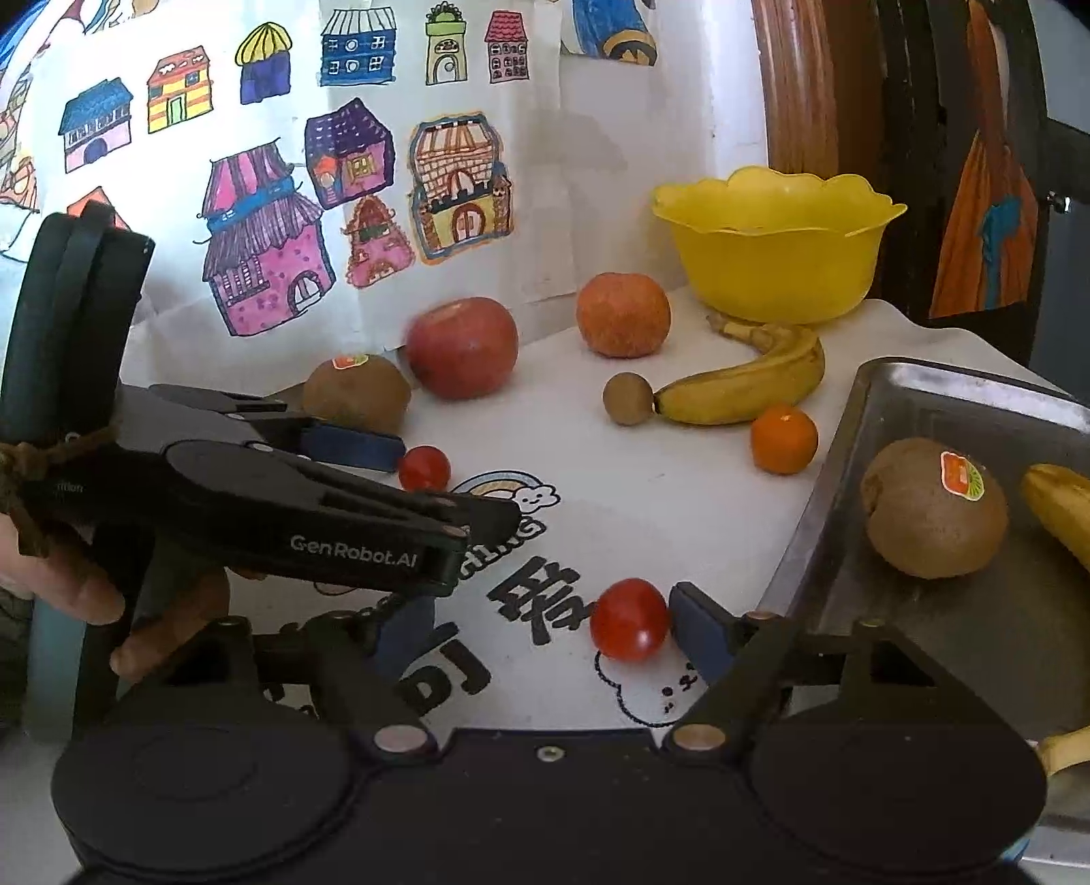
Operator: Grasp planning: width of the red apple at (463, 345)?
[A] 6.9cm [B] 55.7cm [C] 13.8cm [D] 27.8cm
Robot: A
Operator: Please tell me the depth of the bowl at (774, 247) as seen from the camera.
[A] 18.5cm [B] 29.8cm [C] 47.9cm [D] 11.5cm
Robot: B
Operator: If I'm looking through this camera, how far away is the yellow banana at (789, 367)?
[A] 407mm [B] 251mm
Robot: B
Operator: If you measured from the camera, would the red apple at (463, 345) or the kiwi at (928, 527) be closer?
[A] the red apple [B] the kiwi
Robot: B
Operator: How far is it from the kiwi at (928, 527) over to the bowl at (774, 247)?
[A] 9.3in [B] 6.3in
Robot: A
